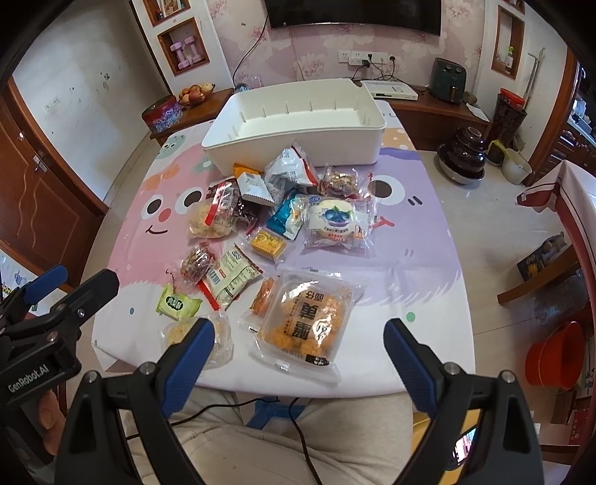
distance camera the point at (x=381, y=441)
It's 18.5 cm away.

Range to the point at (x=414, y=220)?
It's about 30.7 cm away.

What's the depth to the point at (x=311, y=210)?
Maybe 30.0 cm.

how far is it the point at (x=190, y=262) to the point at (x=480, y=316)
Roughly 114.4 cm.

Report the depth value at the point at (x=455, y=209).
It's roughly 106.2 cm from the lens.

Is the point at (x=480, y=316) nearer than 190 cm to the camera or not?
yes

